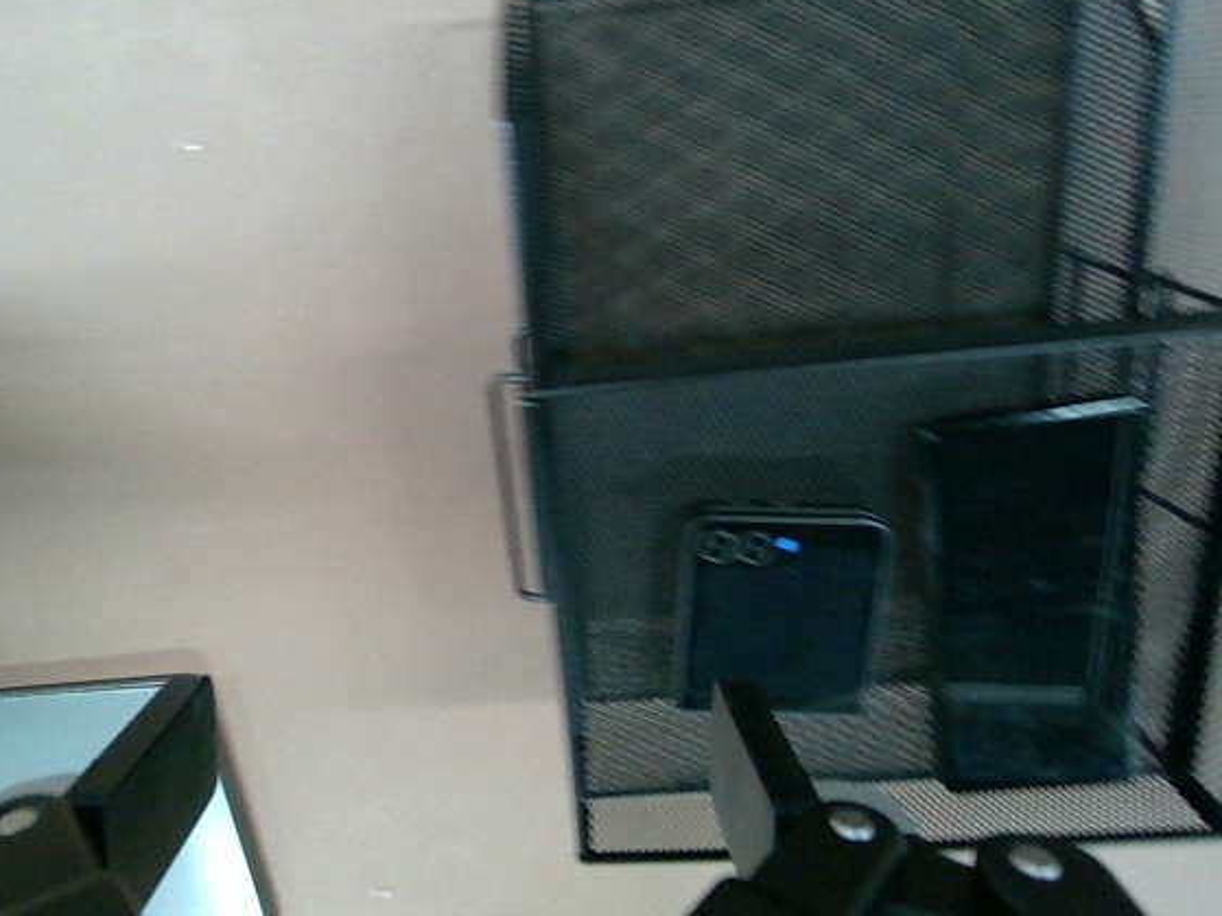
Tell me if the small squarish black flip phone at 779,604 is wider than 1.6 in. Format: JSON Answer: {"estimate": true}
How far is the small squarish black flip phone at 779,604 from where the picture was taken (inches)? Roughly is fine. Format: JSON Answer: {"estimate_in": 12}
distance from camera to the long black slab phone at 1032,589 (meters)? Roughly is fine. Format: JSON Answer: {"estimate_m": 0.30}
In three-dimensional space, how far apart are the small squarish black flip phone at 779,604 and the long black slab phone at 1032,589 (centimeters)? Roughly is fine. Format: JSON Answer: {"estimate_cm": 9}
